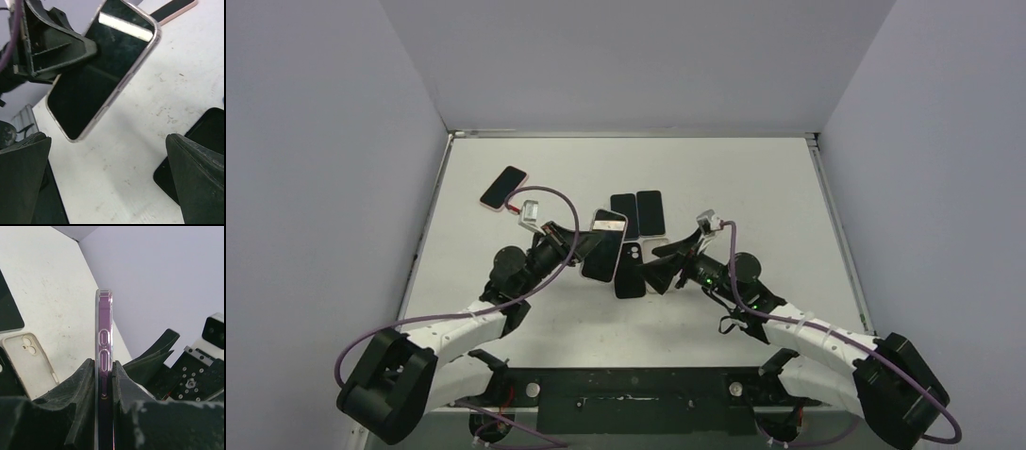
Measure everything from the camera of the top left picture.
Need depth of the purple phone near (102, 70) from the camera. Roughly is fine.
20 cm.
